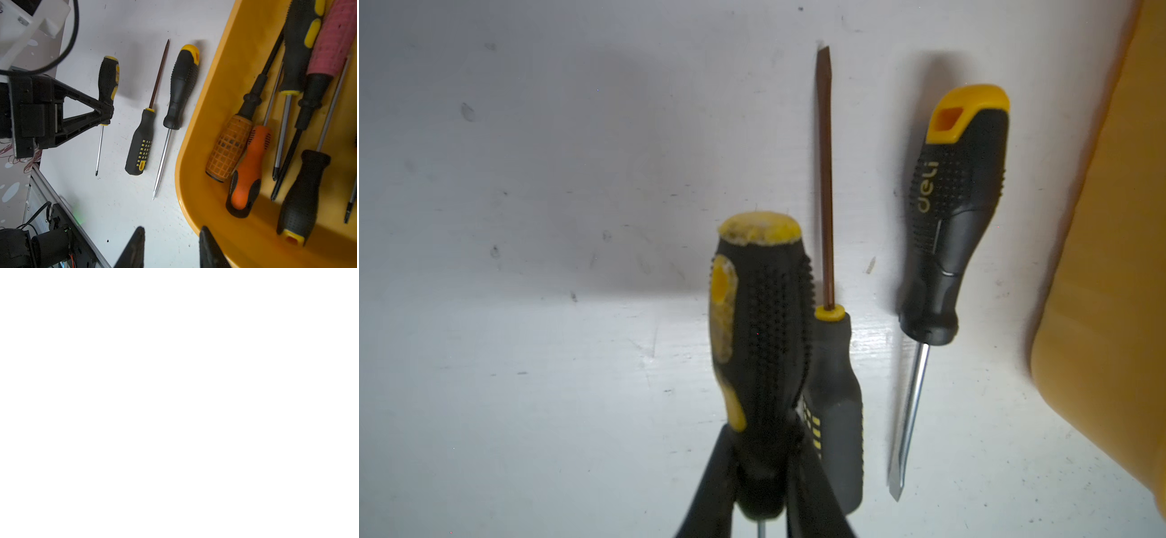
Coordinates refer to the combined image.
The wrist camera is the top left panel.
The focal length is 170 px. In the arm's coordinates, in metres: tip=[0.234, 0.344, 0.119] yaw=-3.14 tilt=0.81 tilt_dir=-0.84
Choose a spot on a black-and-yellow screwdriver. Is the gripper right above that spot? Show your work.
Black-and-yellow screwdriver: pixel (108, 78)
Where the gripper would land: (211, 208)
Offset right in the image: about -0.111 m
Offset up in the image: about 0.130 m
Image right, in the arm's axes = (cos(yaw), sin(yaw)) = (cos(-3.14), sin(-3.14)) = (-1.000, -0.002)
Image up, in the arm's axes = (-sin(yaw), cos(yaw)) = (0.002, -1.000)
Move = offset right * image right + offset up * image up = -0.111 * (-1.000, -0.002) + 0.130 * (0.002, -1.000) = (0.111, -0.130) m
Target = tip + move = (0.234, 0.344) + (0.111, -0.130) = (0.345, 0.214) m
Distance to move = sqrt(0.111^2 + (-0.130)^2) = 0.171 m
Lined up (within 0.02 m)? 0.171 >= 0.02, so no
